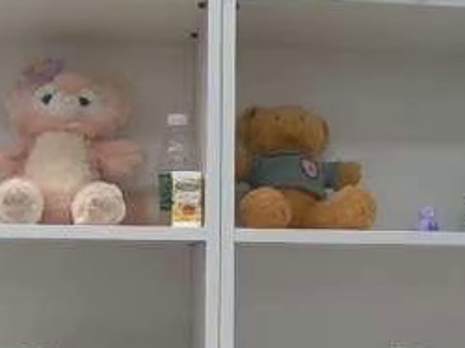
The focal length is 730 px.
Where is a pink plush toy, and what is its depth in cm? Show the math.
Location: (60, 172)
Endpoints: (18, 141), (135, 143)
Apparent size = sqrt((135 - 18)^2 + (143 - 141)^2) = 117 px
Real size ≈ 17.9 cm
Depth = focal length * real size / apparent size = 730 * 17.9 / 117 = 111.7 cm
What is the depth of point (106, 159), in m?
1.111
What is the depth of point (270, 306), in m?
1.227
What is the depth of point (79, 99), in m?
1.115
